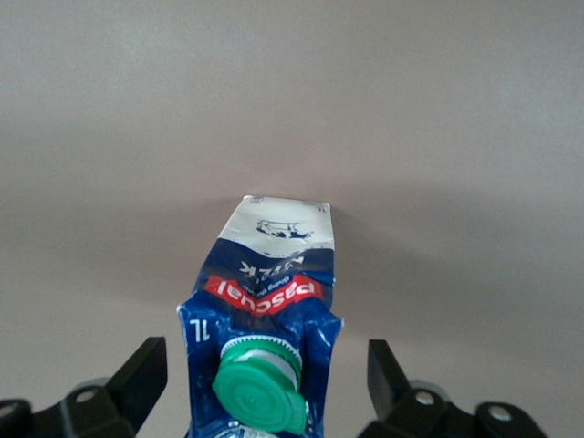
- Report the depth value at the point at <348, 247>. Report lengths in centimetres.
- 31.7 cm
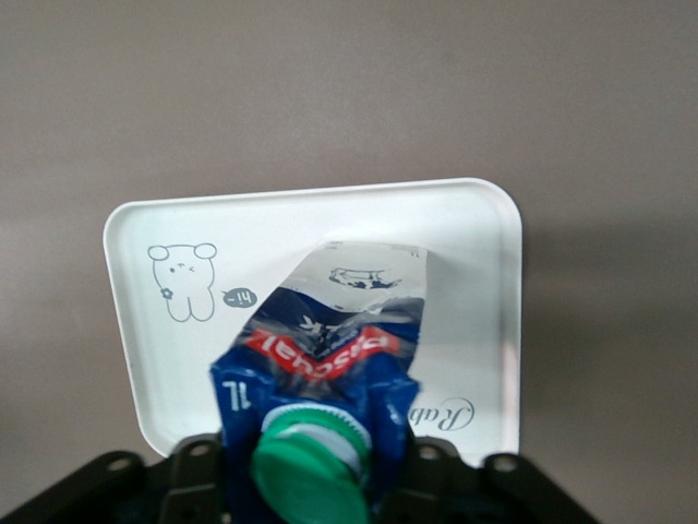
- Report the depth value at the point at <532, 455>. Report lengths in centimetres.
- 30.8 cm
